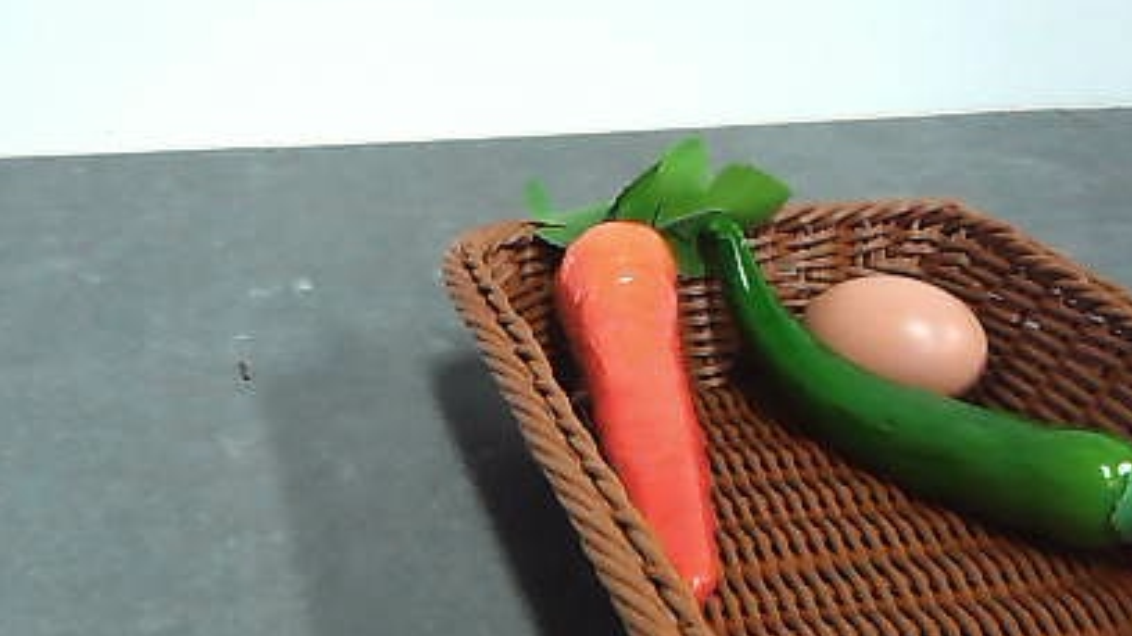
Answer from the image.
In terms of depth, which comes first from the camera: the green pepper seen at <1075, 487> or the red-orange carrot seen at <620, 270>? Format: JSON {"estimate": "green pepper"}
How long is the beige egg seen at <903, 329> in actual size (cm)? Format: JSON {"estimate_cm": 5.6}
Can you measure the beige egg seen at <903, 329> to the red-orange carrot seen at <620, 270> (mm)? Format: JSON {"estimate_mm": 96}
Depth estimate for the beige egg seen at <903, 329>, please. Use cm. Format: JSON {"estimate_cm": 40.5}
